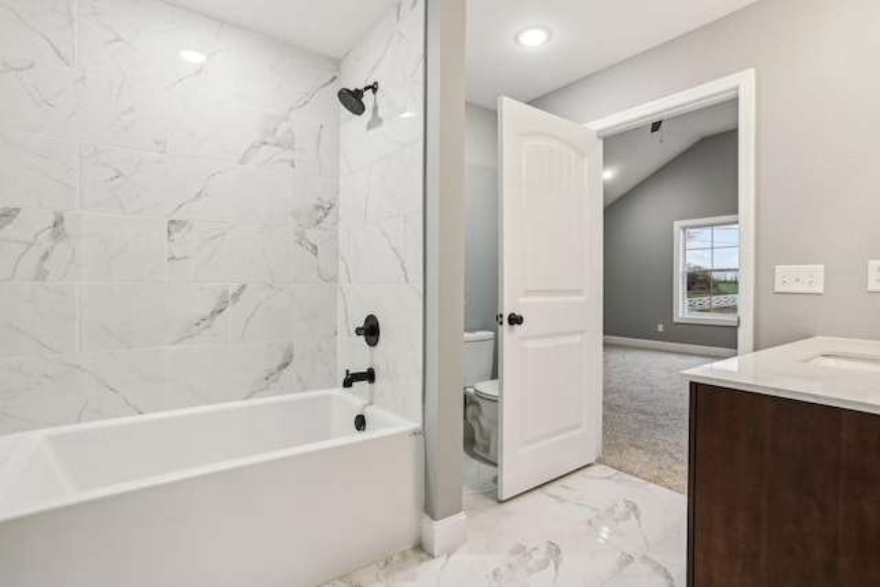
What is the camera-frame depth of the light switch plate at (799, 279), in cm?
186.2
